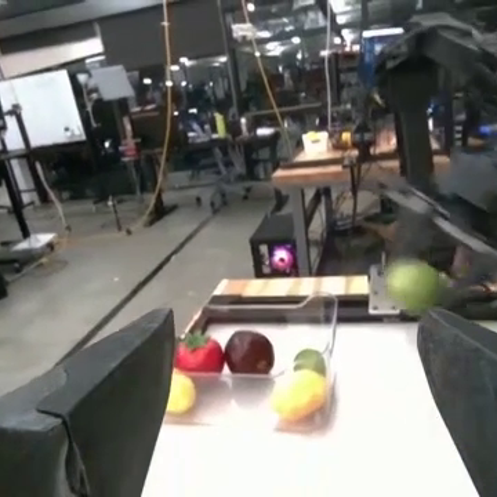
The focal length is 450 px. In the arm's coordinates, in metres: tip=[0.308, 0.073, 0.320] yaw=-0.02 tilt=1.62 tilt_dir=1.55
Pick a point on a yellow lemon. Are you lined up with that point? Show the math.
Yellow lemon: pixel (298, 398)
Where the gripper would land if lowered straight down: below the picture
Error right in the picture ≈ 0.003 m
Error up in the picture ≈ 0.351 m
Picture right, in the arm's axes = (cos(yaw), sin(yaw)) = (cos(-0.02), sin(-0.02)) = (1.000, -0.020)
Picture up, in the arm's axes = (-sin(yaw), cos(yaw)) = (0.020, 1.000)
Move = error right × picture right + error up × picture up = 0.003 × (1.000, -0.020) + 0.351 × (0.020, 1.000) = (0.010, 0.351) m
Goal = tip + move = (0.308, 0.073) + (0.010, 0.351) = (0.318, 0.424) m
Distance to move = √(0.010² + 0.351²) = 0.351 m
Lined up (within 0.02 m)? 0.351 ≥ 0.02, so no
